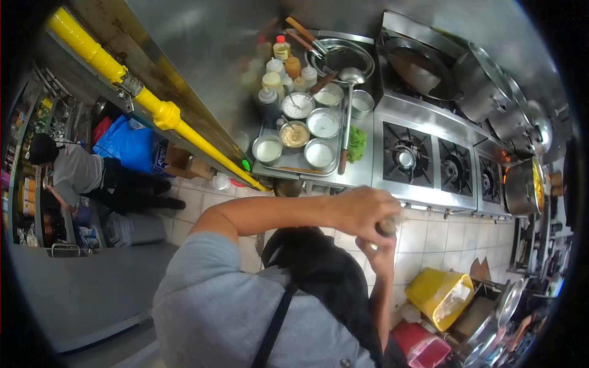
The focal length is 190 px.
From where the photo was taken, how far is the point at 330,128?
78.7 centimetres

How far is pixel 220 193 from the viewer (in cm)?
157.2

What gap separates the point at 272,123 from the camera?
765mm

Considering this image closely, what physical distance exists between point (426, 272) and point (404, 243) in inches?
14.89

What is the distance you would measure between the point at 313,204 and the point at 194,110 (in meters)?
0.34

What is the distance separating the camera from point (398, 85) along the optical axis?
2.257 ft

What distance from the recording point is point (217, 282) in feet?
0.57

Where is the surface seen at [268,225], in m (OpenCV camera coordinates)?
(-0.038, 0.074, 0.321)

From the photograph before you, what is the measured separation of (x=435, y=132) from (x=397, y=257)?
1.09m

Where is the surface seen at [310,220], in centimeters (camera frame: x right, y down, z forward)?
(3.4, 6.3, 31.5)

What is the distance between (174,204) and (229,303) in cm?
176.0

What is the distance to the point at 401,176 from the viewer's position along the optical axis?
75.8 cm

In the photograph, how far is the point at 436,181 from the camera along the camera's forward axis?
734mm

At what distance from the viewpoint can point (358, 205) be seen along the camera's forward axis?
28.9 centimetres

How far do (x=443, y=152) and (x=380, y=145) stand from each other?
1.354 feet

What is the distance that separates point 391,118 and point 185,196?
5.598 ft

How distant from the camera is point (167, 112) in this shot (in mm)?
284

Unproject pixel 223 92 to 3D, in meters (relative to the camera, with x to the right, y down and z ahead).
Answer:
(-0.265, -0.357, 0.654)
